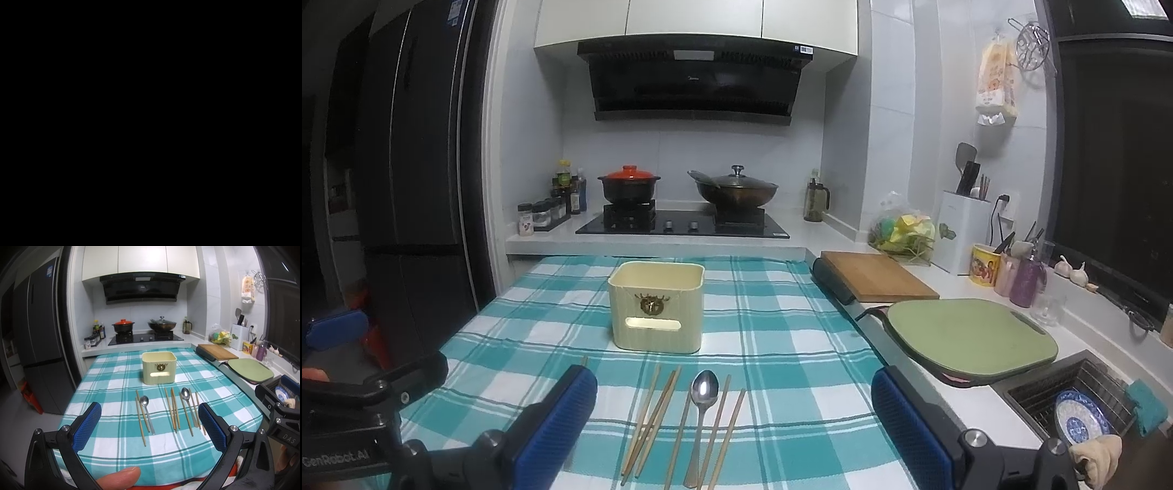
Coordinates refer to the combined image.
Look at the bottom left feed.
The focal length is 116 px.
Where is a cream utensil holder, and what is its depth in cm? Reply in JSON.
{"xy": [159, 368], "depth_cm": 52.8}
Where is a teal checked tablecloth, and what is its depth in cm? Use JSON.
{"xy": [116, 381], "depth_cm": 60.1}
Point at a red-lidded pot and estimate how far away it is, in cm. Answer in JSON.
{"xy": [123, 324], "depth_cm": 108.5}
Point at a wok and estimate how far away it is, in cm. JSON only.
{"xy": [161, 324], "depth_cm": 108.2}
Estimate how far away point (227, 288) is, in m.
0.75
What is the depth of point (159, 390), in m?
0.52
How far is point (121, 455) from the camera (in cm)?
25.4
